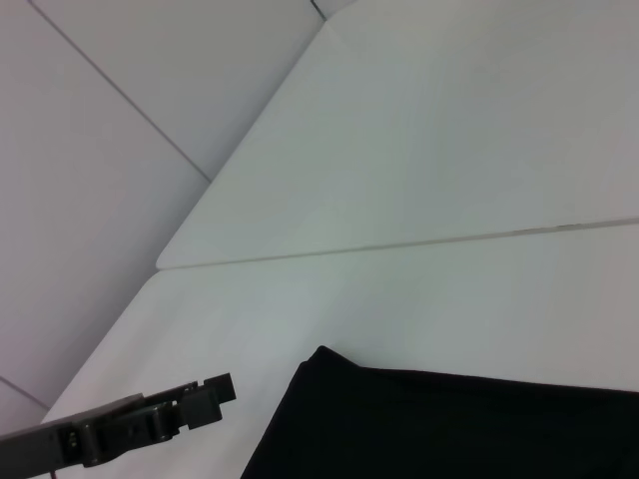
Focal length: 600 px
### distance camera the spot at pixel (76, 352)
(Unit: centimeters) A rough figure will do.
Around 82 centimeters.

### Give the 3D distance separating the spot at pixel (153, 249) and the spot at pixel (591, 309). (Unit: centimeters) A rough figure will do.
Around 67 centimeters.

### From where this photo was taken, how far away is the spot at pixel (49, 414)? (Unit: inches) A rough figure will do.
Around 28 inches.

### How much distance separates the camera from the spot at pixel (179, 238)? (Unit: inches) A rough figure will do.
Around 33 inches.

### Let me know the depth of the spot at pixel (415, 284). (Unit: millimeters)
Around 454 millimeters.

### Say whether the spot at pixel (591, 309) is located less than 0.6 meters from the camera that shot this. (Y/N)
Y.

